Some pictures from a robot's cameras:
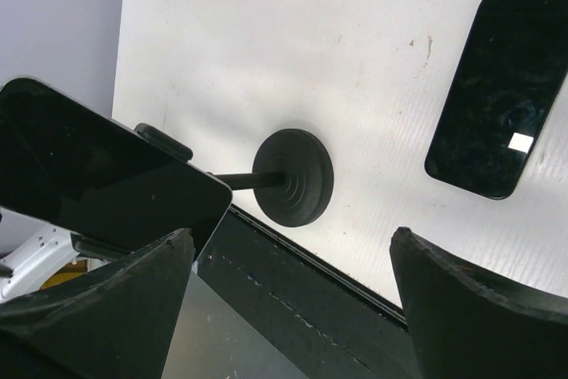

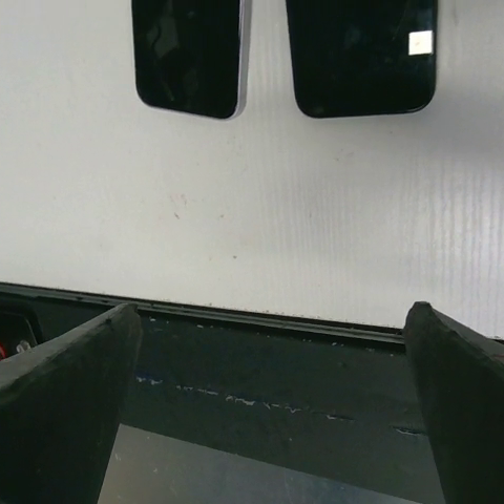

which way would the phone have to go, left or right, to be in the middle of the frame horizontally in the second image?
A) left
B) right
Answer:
A
